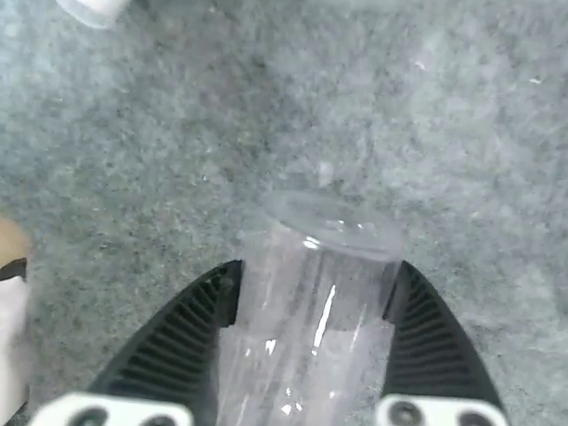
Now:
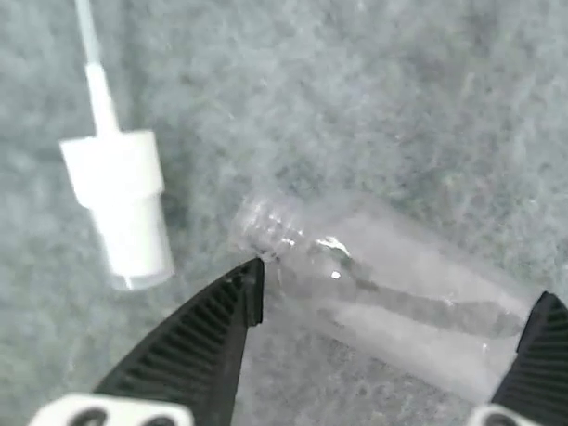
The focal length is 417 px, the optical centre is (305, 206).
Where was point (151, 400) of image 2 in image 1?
on the gripper
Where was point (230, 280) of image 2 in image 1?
on the gripper
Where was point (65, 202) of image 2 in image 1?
out of view
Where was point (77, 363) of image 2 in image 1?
out of view
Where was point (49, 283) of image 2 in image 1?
out of view
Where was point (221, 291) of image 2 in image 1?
on the gripper
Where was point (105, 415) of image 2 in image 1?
on the gripper
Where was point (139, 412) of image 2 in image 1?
on the gripper
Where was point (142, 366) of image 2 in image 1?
on the gripper
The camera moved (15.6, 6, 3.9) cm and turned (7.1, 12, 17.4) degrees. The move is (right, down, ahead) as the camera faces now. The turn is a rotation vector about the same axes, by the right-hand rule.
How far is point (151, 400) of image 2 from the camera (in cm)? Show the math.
In image 1: it moves with the camera, so can't triangulate
Depth ≈ 8.0 cm
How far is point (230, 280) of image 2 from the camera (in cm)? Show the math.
In image 1: it moves with the camera, so can't triangulate
Depth ≈ 11.7 cm
